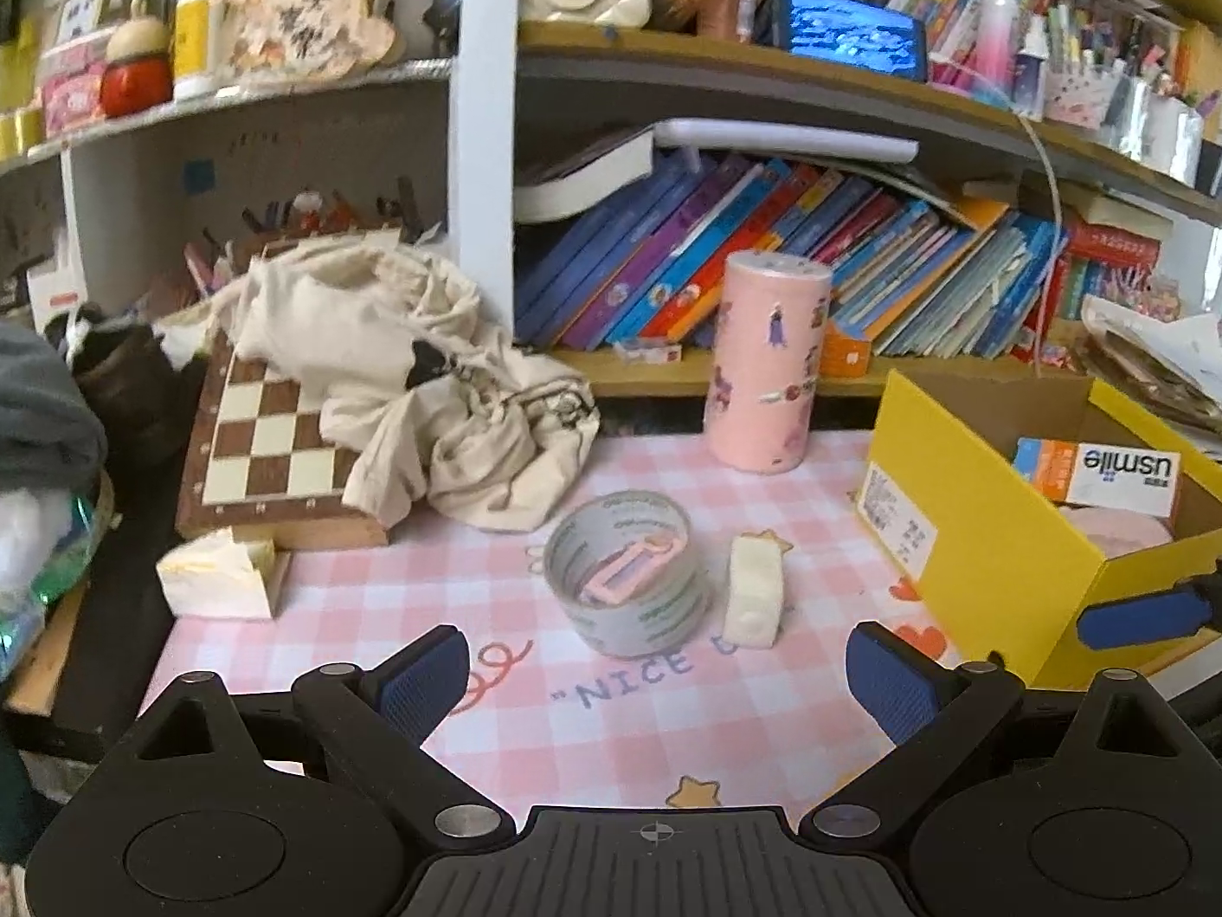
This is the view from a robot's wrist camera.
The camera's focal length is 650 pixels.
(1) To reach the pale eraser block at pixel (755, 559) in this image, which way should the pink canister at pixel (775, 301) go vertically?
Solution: down
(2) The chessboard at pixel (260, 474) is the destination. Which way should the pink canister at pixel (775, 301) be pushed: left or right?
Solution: left
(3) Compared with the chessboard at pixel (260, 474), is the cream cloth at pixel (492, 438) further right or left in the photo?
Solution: right
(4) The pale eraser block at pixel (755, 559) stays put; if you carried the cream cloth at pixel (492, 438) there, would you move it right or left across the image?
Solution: right
